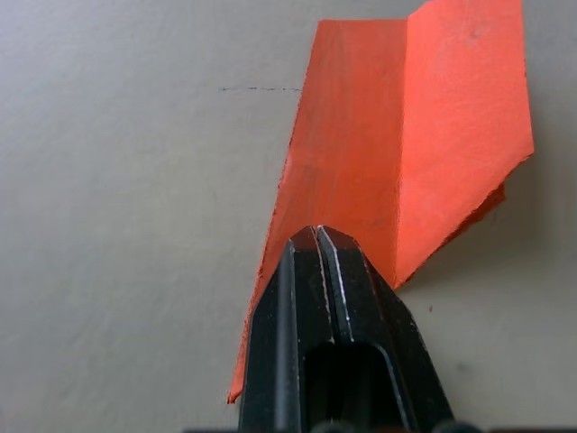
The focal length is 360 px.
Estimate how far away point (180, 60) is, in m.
0.134
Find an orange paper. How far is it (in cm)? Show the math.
Pixel: (411, 133)
Opposite edges: (292, 136), (502, 187)
Size in pixels = √((502 − 292)² + (187 − 136)²) = 216 px
Actual size ≈ 6.6 cm
Depth = focal length × actual size / size in pixels = 360 × 6.6 / 216 = 11.0 cm
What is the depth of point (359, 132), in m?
0.120
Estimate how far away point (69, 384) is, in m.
0.082
